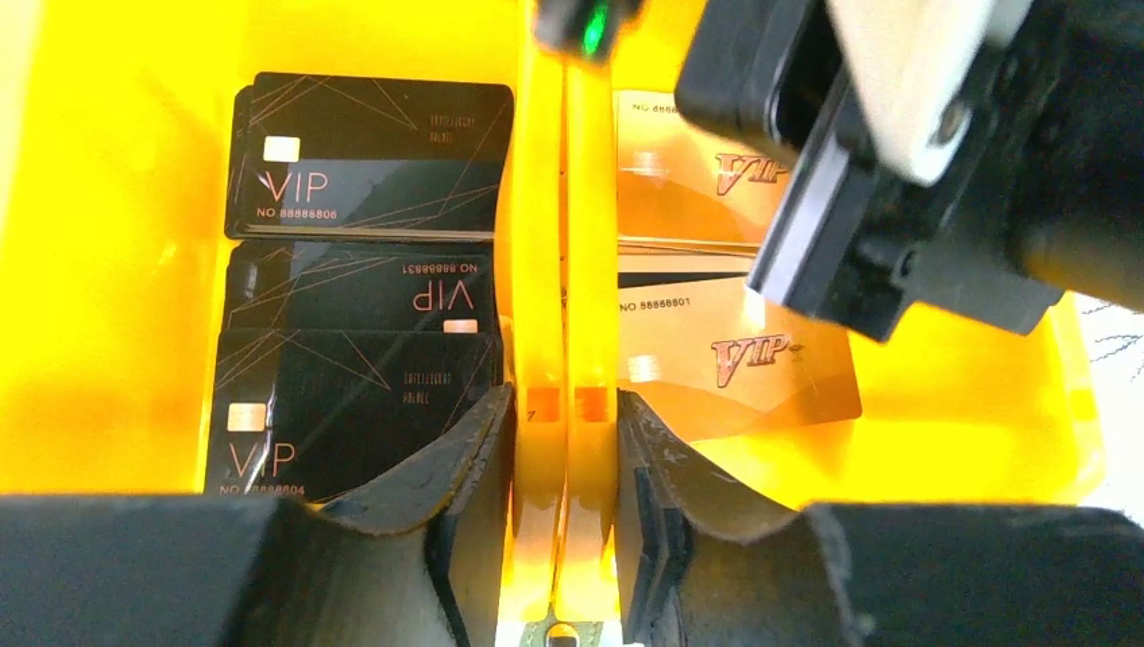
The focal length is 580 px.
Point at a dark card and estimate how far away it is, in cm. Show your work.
Pixel: (316, 286)
Endpoints: (359, 329), (360, 244)
Size in the image = √((360 - 359)² + (329 - 244)²) = 85 px
Physical size ≈ 2.7 cm
Depth = focal length × physical size / size in the image = 580 × 2.7 / 85 = 18.4 cm
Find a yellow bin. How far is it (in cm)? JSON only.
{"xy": [124, 70], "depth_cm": 14.1}
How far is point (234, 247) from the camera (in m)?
0.179
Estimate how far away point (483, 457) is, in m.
0.093
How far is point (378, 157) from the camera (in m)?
0.188
